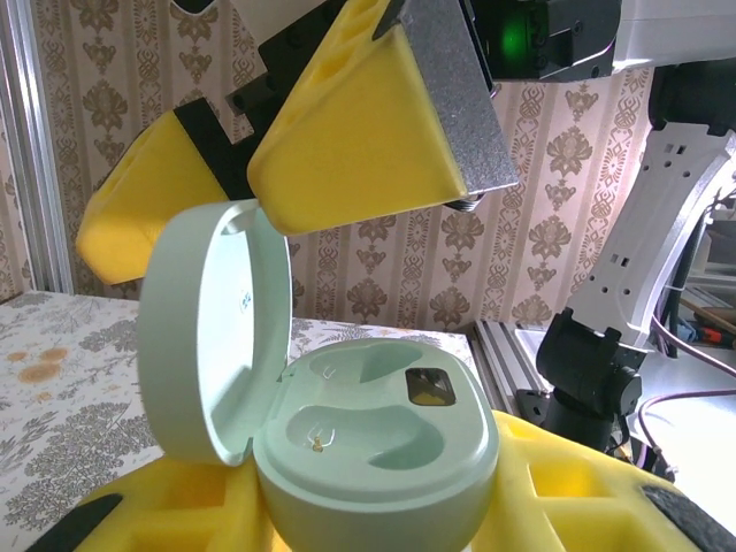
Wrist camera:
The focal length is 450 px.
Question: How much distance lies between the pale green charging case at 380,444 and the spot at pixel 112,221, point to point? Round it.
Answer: approx. 0.11m

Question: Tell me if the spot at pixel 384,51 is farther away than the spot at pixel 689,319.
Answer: nope

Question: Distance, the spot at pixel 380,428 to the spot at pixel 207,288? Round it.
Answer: approx. 0.03m

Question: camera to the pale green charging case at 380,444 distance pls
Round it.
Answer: approx. 0.07m

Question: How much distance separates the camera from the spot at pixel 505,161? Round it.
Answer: approx. 0.11m

